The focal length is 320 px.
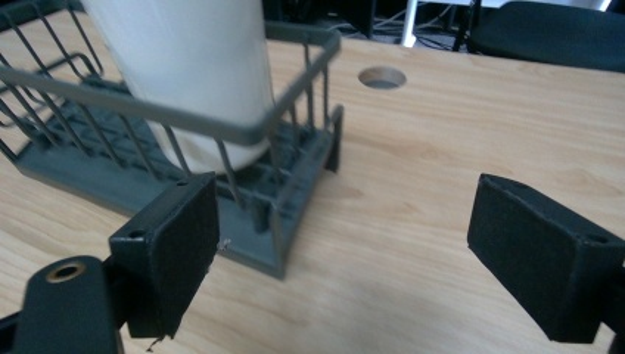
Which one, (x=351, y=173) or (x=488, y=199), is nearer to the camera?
(x=488, y=199)

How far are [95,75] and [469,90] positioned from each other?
0.344 m

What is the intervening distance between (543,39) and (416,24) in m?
1.230

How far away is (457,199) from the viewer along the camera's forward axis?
0.216m

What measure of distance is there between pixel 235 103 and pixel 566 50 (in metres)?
0.874

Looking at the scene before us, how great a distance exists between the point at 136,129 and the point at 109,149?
0.108 ft

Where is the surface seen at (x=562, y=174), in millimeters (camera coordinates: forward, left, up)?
(229, -181, 1)

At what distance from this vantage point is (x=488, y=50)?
30.54 inches

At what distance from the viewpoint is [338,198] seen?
221 millimetres

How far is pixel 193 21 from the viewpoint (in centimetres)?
12.7

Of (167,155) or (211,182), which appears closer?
(211,182)

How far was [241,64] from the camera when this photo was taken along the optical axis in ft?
0.496

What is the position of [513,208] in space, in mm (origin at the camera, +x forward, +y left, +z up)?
(76, -48, -8)

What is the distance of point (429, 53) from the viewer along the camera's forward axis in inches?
14.67

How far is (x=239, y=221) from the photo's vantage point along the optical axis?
0.188m

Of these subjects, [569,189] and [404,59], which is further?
[404,59]

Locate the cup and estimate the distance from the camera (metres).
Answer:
(190, 67), 0.139 metres

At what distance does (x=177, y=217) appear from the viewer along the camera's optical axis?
0.071 m
